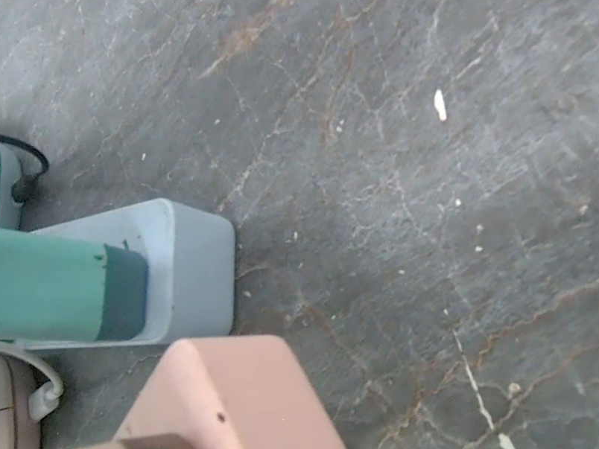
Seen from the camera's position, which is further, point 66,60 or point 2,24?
point 2,24

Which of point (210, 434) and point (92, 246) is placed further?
point (92, 246)

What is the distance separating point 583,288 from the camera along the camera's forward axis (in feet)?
0.349

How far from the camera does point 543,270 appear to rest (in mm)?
114

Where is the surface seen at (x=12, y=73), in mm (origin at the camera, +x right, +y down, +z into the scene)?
(-155, -77, 348)

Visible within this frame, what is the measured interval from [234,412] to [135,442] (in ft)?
0.057

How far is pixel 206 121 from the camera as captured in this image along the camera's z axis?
0.712ft

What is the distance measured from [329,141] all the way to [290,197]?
23 millimetres

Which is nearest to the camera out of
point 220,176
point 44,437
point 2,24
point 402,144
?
point 402,144

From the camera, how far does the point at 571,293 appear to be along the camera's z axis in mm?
108

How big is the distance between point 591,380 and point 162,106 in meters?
0.200

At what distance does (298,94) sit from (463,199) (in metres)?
0.075

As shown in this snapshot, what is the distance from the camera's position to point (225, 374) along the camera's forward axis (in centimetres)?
10.9

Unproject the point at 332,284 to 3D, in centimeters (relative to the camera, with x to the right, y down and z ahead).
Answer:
(1.1, 1.8, 16.0)

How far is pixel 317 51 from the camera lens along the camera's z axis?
181 millimetres

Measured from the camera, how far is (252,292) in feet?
0.605

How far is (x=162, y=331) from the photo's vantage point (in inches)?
6.64

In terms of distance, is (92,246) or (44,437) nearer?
(92,246)

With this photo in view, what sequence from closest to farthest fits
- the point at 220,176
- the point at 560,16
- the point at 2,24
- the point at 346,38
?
1. the point at 560,16
2. the point at 346,38
3. the point at 220,176
4. the point at 2,24

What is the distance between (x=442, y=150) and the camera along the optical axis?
141 millimetres

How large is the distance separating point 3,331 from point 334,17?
0.129m

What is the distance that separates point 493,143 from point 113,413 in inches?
7.39

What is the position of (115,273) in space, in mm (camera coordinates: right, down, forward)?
(-52, 15, 168)
